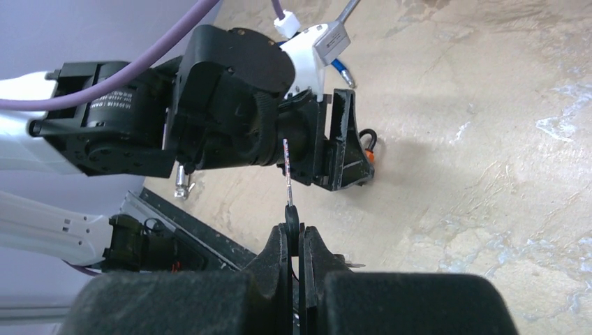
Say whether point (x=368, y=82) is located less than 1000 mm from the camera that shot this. yes
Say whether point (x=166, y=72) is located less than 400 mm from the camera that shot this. yes
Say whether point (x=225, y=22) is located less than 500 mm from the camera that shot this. no
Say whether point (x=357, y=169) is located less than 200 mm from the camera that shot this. no
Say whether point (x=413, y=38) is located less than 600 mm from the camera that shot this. yes
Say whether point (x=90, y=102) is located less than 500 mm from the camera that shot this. yes
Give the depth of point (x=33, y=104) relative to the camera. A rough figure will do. 188 mm
